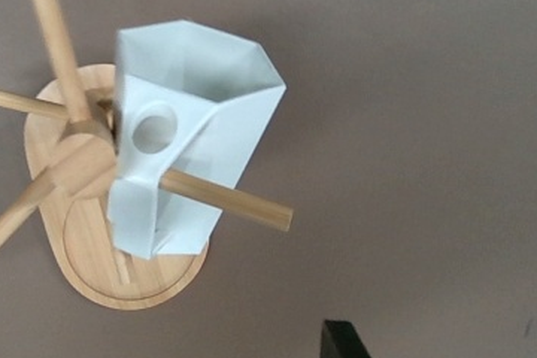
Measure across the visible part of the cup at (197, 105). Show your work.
Real size ≈ 12.2 cm
Endpoints: (190, 253), (202, 25)
Size in the image = √((202 - 190)² + (253 - 25)²) = 228 px
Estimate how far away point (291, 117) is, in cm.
52.1
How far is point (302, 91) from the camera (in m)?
0.519
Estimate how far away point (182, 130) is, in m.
0.243
